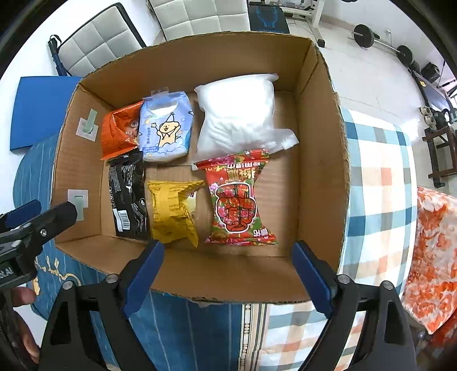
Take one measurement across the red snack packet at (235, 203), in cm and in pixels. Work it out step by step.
True span ~ 9.9 cm
Edges: (231, 154), (239, 245)
Span in pixels = sqrt((239 - 231)**2 + (245 - 154)**2) = 91 px
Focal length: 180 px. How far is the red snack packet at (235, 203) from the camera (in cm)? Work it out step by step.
Depth = focal length * true span / span in pixels = 180 * 9.9 / 91 = 19.6 cm
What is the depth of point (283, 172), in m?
0.215
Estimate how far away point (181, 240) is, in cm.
22.8
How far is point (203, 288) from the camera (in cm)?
13.0
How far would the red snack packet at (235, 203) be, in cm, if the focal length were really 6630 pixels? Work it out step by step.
Depth = focal length * true span / span in pixels = 6630 * 9.9 / 91 = 721.3 cm
